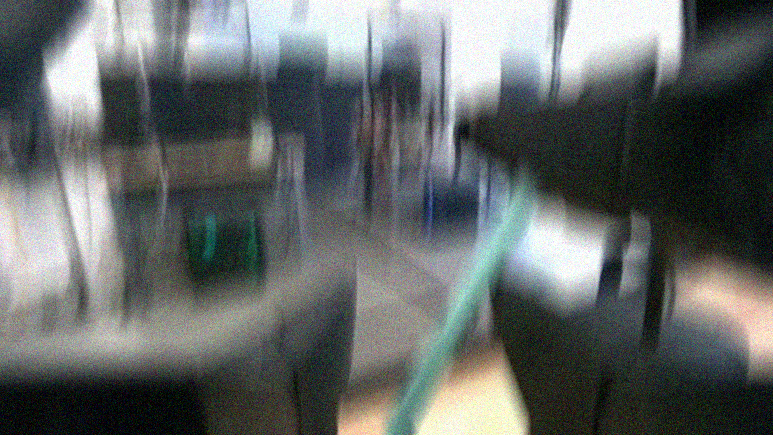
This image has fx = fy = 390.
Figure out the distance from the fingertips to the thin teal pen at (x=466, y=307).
About 1.5 cm from the thin teal pen at (x=466, y=307).
